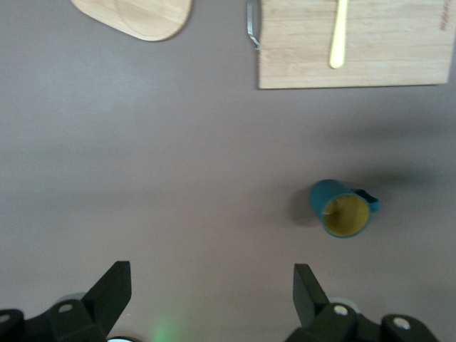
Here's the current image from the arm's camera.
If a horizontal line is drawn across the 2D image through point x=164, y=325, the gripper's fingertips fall above it.
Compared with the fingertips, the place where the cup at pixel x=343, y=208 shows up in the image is higher.
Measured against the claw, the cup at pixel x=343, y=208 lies right.
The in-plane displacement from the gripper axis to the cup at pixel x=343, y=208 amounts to 9.0 inches right and 1.4 inches down.
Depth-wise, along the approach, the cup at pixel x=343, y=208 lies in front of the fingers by 14.4 inches.
